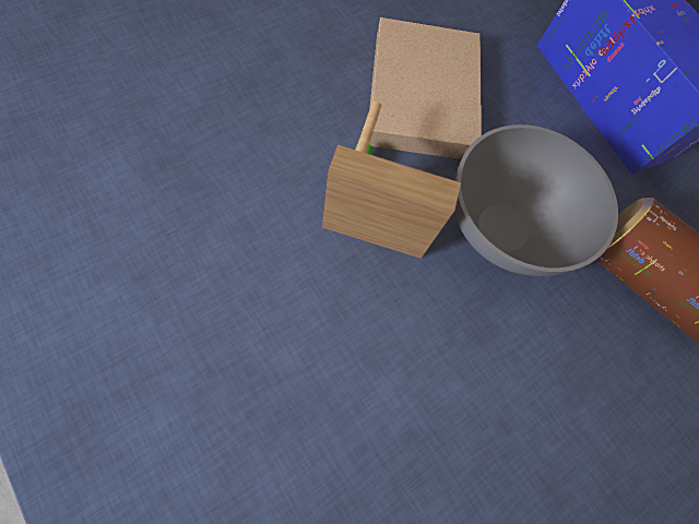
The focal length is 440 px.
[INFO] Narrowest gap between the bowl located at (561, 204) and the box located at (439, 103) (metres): 0.021 m
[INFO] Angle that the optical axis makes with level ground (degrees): 68 deg
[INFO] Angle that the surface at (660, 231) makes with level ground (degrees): 16 deg
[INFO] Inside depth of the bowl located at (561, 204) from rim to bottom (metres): 0.062 m
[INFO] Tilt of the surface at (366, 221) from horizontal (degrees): 90 deg
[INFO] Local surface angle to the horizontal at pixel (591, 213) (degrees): 68 deg
